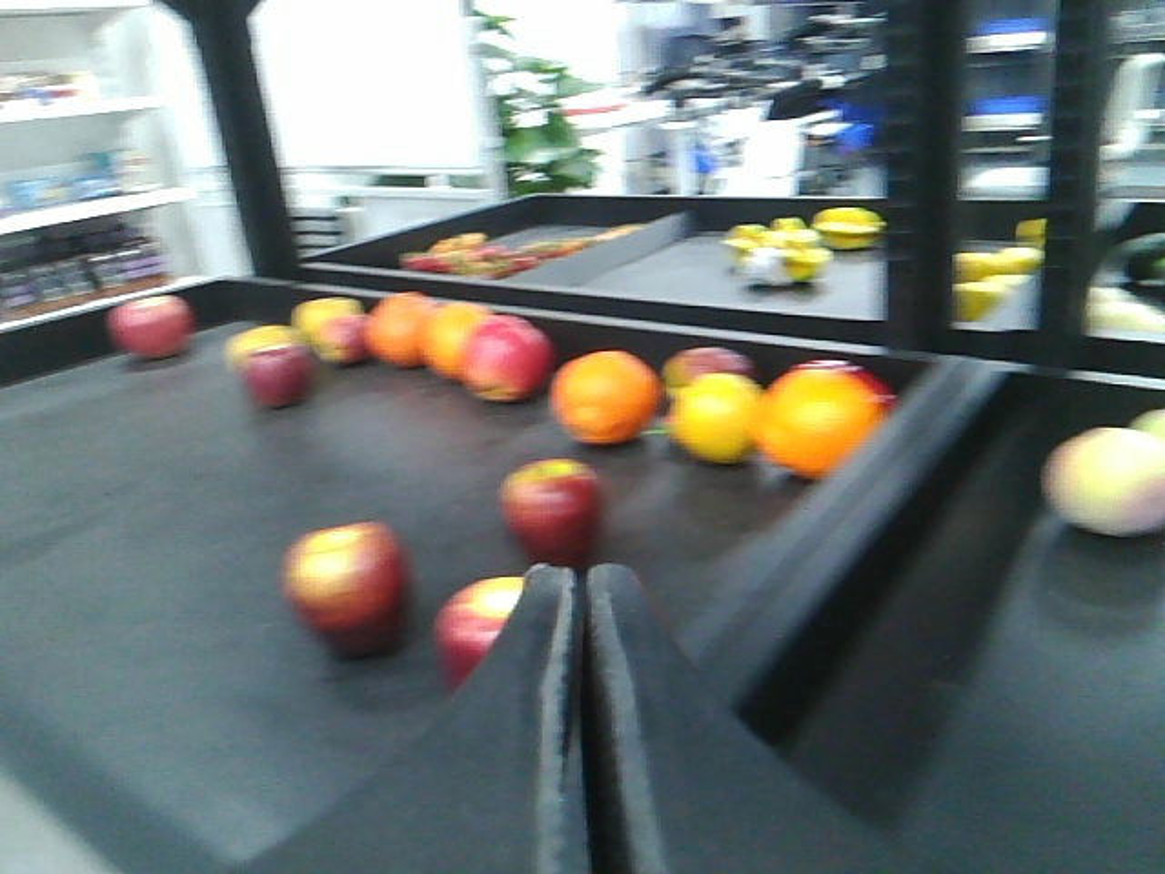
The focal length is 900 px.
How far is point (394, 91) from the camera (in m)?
2.131
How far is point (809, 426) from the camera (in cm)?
74.0
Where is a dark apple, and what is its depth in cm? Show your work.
Pixel: (346, 572)
Edge pixels: (338, 527), (357, 657)
Apparent span = sqrt((357 - 338)^2 + (657 - 527)^2) = 131 px
Physical span: about 8.3 cm
Distance = focal length * physical span / apparent span = 900 * 8.3 / 131 = 57.0 cm
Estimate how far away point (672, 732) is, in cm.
7.8
